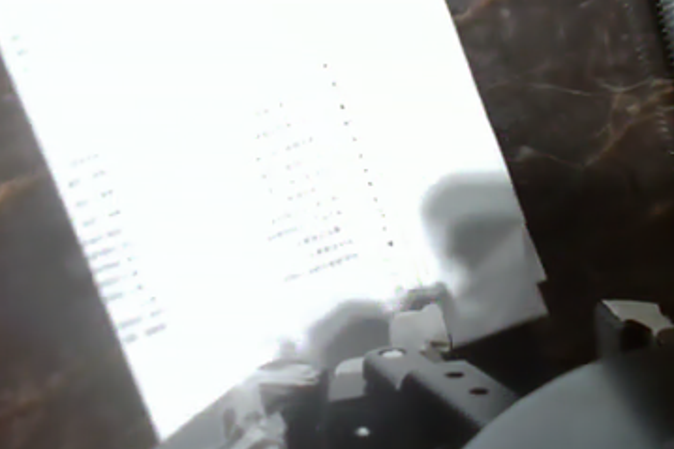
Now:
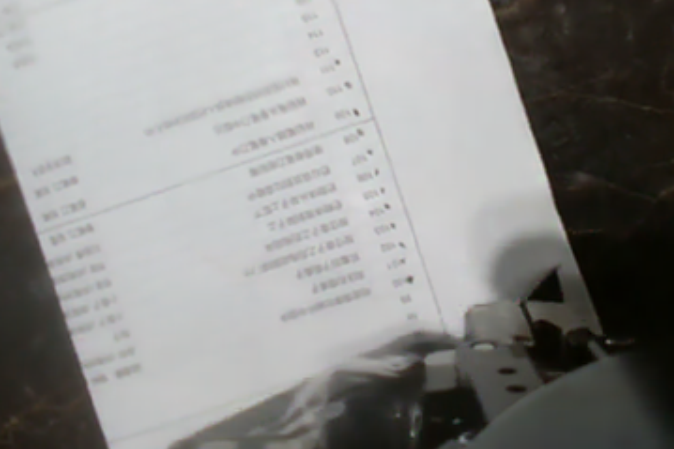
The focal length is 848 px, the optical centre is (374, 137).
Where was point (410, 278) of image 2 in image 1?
[390, 243]
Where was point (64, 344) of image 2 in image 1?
[98, 309]
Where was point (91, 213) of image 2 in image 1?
[118, 200]
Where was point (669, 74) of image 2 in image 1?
[594, 64]
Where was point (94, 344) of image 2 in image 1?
[126, 309]
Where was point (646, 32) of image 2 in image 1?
[575, 31]
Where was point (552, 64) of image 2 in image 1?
[500, 60]
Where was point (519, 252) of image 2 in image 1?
[478, 215]
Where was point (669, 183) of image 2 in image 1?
[596, 153]
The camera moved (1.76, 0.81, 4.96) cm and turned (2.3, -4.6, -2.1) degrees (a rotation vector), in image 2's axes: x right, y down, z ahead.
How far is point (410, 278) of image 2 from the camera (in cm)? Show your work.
In image 1: (390, 243)
Lens distortion: small
With the camera's turn undone = (390, 243) rotated by (-2.3, 4.6, 2.1) degrees = (454, 280)
Shift in x = 454 − 410 = 44 px
Pixels from centre = 454 − 374 = 80 px
Depth = (focal length × move right − pixels from centre × move ahead) ÷ shift = (848 × 1.76 − 80 × 4.96) ÷ 44 = (1492.48 − 396.8) ÷ 44 = 1095.68 ÷ 44 = 24.9 cm
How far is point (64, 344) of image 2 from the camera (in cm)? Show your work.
In image 1: (98, 309)
Lens distortion: small
With the camera's turn undone = (98, 309) rotated by (-2.3, 4.6, 2.1) degrees = (163, 332)
Shift in x = 163 − 64 = 99 px
Pixels from centre = 163 − 374 = -211 px
Depth = (focal length × move right − pixels from centre × move ahead) ÷ shift = (848 × 1.76 − (-211) × 4.96) ÷ 99 = (1492.48 − (-1046.56)) ÷ 99 = 2539.04 ÷ 99 = 25.6 cm
